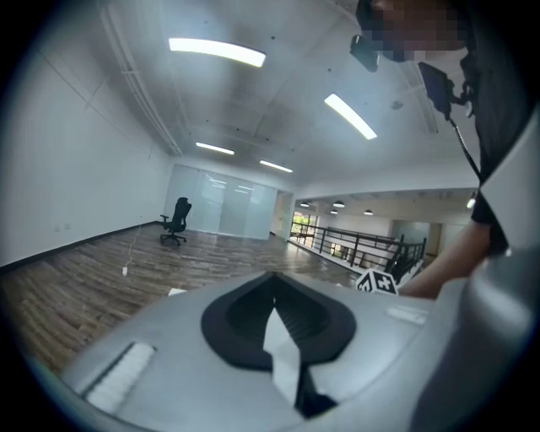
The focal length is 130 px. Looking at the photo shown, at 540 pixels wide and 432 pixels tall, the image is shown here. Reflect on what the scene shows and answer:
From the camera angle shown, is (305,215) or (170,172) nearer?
(170,172)

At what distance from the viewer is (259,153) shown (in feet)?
14.969

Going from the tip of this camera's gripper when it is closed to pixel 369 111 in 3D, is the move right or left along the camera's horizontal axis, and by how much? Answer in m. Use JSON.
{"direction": "right", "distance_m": 1.941}

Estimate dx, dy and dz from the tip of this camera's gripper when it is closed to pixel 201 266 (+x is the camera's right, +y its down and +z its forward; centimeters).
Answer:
(-119.3, 85.6, 180.5)

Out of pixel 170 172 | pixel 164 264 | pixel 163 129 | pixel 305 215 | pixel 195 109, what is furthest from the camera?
pixel 305 215

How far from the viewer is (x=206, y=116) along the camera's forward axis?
2.876m

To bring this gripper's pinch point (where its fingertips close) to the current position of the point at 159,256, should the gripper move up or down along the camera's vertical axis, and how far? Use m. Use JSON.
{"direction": "down", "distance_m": 0.704}

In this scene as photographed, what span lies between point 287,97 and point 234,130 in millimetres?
1967

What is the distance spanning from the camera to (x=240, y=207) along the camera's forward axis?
15.253ft

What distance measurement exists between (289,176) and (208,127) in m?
3.567

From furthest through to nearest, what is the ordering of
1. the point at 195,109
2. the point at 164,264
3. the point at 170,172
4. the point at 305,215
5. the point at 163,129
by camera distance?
the point at 305,215 → the point at 170,172 → the point at 195,109 → the point at 163,129 → the point at 164,264

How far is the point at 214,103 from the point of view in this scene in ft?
7.901

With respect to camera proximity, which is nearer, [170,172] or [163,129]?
[163,129]

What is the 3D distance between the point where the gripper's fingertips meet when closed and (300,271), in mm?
2804

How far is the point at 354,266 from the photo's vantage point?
10.398 ft

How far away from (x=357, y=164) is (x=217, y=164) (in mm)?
4638

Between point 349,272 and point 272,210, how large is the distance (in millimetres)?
3450

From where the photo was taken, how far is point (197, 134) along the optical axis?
12.160 feet

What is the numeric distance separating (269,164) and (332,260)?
3.615 metres

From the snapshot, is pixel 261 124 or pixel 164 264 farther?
pixel 261 124

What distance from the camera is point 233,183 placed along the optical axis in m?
4.524

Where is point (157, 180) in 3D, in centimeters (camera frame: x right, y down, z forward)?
(-349.0, -97.4, 309.3)

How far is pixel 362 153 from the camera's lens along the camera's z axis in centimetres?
305.5

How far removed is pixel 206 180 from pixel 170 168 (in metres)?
1.386

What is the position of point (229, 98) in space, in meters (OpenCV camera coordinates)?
(-0.947, -2.633, 2.272)

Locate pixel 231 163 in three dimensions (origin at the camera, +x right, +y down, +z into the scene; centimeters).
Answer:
(-146.9, -184.1, 446.0)

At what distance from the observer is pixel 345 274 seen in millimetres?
2632
